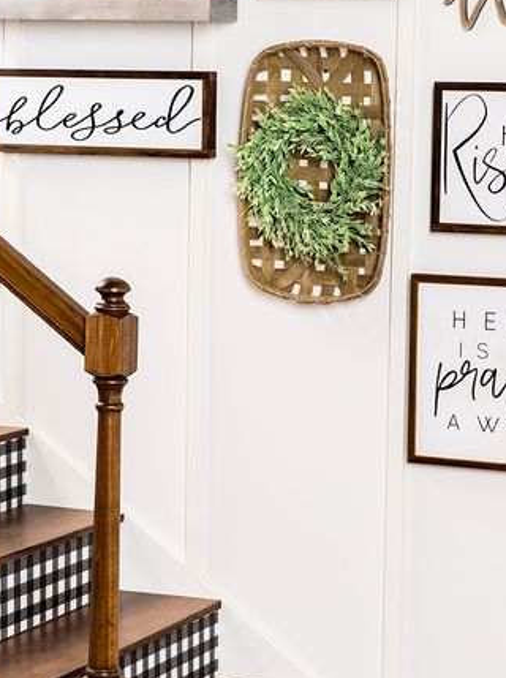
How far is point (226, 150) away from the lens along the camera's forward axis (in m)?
3.92

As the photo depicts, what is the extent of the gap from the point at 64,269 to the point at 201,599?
856 mm

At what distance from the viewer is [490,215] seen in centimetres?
371

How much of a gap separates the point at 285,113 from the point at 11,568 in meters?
1.18

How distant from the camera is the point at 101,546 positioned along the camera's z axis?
3.13m

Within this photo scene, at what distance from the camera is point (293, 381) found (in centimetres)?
392

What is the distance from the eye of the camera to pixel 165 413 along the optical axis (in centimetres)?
404

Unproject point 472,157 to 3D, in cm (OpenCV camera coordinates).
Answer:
(48, -40, 371)

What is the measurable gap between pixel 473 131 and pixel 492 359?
1.64 ft

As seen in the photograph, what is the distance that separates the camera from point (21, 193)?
4.11 metres

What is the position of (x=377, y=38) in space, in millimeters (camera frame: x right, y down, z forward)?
(278, -672, 3774)

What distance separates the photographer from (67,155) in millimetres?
4050

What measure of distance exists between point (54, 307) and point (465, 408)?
1061 mm

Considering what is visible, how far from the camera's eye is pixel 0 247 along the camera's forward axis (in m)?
3.16

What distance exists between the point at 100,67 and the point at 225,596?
1.29 meters

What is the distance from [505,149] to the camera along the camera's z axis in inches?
145

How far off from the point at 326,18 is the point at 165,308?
78 cm

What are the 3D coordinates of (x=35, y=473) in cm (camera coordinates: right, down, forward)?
(-54, 33, 418)
